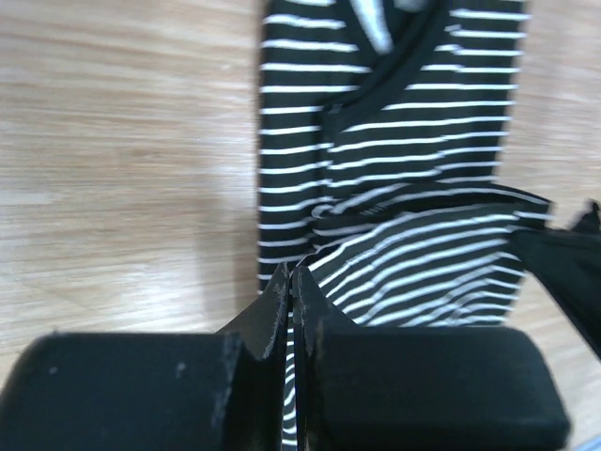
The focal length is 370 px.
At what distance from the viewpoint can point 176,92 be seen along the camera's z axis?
15.7cm

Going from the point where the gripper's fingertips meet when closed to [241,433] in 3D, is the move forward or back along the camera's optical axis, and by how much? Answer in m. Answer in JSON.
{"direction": "back", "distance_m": 0.108}

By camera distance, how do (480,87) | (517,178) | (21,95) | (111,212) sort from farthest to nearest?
(517,178), (480,87), (111,212), (21,95)

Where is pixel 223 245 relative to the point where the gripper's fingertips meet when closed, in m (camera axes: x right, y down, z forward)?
(-0.036, -0.009, 0.037)

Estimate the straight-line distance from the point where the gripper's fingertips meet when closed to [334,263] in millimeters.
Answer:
38

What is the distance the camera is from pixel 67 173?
0.15 meters

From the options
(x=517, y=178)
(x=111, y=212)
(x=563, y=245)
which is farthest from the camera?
(x=517, y=178)

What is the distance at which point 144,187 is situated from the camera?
6.37 inches

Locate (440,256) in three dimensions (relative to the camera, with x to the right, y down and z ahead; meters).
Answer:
(0.081, 0.017, 0.214)

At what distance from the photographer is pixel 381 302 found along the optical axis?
211mm

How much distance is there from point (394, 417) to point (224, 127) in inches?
6.26

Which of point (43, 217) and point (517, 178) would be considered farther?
point (517, 178)

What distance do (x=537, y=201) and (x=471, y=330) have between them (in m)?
0.21

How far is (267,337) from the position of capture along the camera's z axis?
0.253 feet

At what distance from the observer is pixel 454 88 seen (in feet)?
0.69

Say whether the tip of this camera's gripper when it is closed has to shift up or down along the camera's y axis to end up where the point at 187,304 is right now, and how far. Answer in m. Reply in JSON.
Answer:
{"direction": "down", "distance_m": 0.021}

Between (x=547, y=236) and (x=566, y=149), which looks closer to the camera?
(x=547, y=236)

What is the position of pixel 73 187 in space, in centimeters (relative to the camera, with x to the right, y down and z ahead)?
(-9.4, -1.6, 15.0)

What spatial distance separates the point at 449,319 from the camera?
0.24 meters

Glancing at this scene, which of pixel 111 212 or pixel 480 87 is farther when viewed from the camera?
pixel 480 87

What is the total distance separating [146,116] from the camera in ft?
0.51

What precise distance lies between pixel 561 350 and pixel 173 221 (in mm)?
416

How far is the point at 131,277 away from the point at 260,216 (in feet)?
0.22

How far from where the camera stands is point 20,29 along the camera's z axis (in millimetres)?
130

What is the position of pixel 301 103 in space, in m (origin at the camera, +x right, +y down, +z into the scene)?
(0.000, -0.059, 0.177)

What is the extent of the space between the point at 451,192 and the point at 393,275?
5.9 cm

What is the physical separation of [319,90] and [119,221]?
111 millimetres
